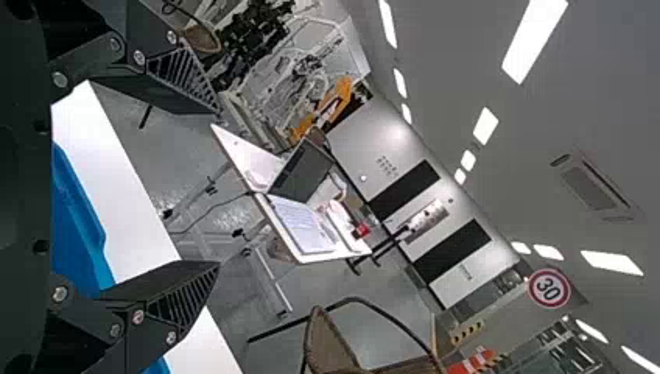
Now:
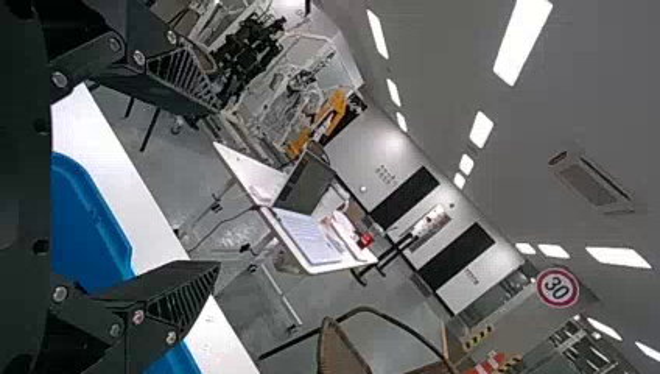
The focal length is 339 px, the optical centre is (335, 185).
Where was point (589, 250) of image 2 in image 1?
[583, 253]
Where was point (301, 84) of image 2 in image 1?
[306, 70]
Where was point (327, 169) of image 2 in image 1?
[325, 157]
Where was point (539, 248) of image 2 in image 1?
[534, 248]
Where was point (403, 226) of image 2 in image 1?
[401, 218]
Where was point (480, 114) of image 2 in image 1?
[485, 111]
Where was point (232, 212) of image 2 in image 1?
[227, 196]
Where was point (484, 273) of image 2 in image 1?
[478, 269]
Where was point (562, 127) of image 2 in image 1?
[567, 129]
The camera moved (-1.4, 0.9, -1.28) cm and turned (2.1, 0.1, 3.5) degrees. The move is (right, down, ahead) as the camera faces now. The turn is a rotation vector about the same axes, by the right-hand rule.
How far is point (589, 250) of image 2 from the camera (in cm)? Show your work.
Same point in image 1: (583, 253)
Lens distortion: small
Without the rotation = (583, 253) rotated by (-2.1, -0.1, -3.5) degrees = (588, 251)
Disparity in x = 588 - 589 = -1 px, too small to triangulate
Depth by eye ≈ 481.9 cm
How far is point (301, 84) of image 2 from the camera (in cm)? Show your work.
Same point in image 1: (306, 70)
Lens distortion: small
Without the rotation = (306, 70) rotated by (-2.1, -0.1, -3.5) degrees = (299, 86)
Disparity in x = 299 - 301 = -2 px, too small to triangulate
Depth by eye ≈ 429.2 cm
